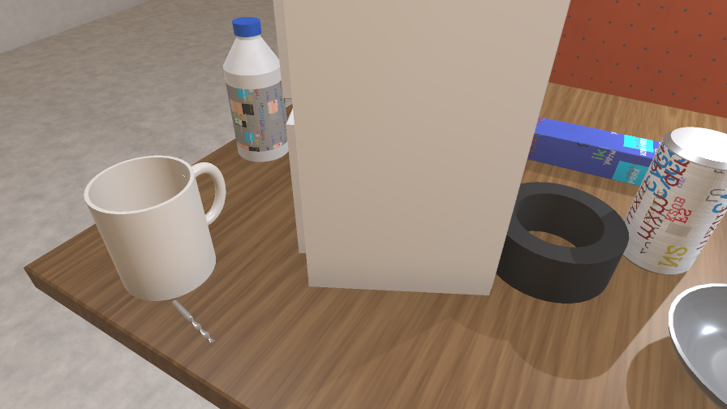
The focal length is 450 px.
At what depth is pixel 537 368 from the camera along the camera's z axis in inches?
13.36

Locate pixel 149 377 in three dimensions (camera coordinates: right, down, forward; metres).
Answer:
(-0.498, 0.404, 1.052)

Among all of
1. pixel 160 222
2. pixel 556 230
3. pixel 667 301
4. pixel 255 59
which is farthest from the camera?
pixel 255 59

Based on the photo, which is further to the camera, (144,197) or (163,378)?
(163,378)

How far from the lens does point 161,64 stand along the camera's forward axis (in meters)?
2.616

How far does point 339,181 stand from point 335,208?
25 mm

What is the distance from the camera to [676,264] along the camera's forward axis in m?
0.404

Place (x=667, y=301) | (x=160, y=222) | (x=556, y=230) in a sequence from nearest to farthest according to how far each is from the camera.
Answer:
(x=160, y=222)
(x=667, y=301)
(x=556, y=230)

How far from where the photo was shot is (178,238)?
1.183ft

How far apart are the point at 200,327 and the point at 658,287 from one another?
0.398 m

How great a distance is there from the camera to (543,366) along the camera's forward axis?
0.341 metres

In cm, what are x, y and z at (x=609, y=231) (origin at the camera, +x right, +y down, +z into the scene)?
(21.4, 2.4, 39.2)

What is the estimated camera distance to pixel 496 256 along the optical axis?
1.206ft

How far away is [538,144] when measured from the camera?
55.9cm

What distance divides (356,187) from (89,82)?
8.545ft

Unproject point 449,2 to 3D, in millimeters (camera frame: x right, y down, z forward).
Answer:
(48, -113, 252)

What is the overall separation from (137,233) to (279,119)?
0.249 meters

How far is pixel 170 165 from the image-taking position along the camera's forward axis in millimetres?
394

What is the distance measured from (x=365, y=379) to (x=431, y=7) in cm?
25.4

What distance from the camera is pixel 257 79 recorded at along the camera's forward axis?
1.640ft

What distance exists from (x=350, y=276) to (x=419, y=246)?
0.224ft

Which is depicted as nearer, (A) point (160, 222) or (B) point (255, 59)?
(A) point (160, 222)
